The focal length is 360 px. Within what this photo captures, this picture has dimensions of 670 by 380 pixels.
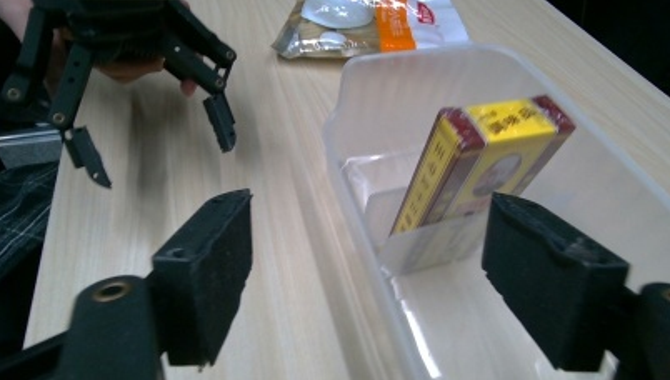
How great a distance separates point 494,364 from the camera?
0.708 ft

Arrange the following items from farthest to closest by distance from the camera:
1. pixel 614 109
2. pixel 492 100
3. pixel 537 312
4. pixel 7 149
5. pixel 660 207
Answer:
pixel 7 149, pixel 614 109, pixel 492 100, pixel 660 207, pixel 537 312

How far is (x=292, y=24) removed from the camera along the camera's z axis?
1.284 ft

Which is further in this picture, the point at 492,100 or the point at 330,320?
the point at 492,100

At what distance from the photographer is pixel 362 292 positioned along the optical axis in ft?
0.774

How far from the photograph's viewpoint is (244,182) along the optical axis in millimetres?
282

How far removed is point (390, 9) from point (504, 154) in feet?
1.072

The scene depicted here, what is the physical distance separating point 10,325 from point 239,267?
10.53 inches

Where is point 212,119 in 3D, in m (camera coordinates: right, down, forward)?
(-0.085, -0.049, 0.251)

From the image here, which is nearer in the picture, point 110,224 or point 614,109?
point 110,224

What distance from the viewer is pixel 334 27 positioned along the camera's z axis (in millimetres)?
381

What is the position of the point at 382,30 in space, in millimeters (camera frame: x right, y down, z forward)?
(51, -172, 389)

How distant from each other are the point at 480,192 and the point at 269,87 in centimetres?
24.2

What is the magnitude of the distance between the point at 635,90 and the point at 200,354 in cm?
51.0

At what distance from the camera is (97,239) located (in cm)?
24.4

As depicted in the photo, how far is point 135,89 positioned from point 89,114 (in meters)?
0.046

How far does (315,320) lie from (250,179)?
0.396 feet

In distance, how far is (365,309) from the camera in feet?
0.754

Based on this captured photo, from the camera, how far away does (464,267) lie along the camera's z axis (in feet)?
0.826

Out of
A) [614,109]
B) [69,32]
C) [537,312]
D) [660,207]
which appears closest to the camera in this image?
[537,312]

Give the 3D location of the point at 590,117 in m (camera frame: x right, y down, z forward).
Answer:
(0.259, -0.073, 0.365)

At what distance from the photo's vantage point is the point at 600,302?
67 mm

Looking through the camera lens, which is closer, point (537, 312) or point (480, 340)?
point (537, 312)
